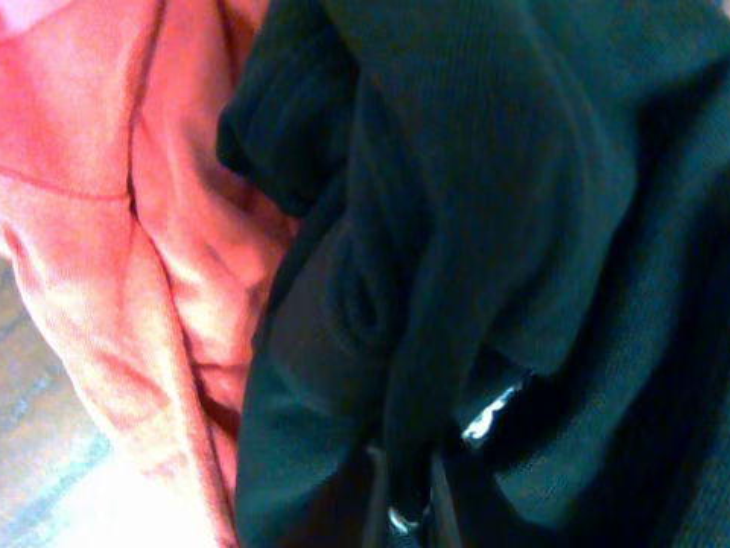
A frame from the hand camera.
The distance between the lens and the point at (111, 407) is 14.9 centimetres.
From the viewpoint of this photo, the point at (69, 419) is 15.5 centimetres away.
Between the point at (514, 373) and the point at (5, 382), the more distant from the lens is the point at (5, 382).
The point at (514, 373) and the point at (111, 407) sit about 11.7 centimetres from each other.
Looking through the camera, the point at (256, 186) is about 13.7 centimetres away.
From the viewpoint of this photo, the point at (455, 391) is 8.4 centimetres away.
